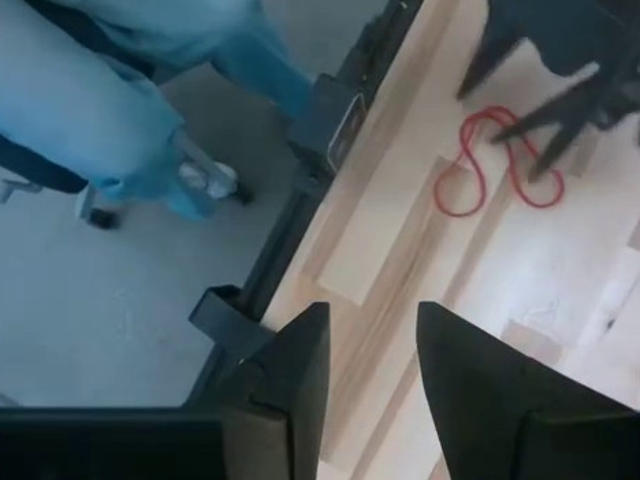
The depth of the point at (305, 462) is seventy-two millimetres.
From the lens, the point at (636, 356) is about two hundred sixty-eight millimetres away.
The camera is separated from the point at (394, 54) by two hundred ninety-four millimetres.
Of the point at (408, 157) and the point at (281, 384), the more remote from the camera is the point at (408, 157).
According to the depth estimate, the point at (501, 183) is two hundred eighty-three millimetres from the camera.
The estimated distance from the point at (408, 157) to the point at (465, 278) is eighty-six millimetres.
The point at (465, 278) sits two hundred eighty-three millimetres from the camera.
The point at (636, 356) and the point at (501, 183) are one hundred thirty-six millimetres apart.
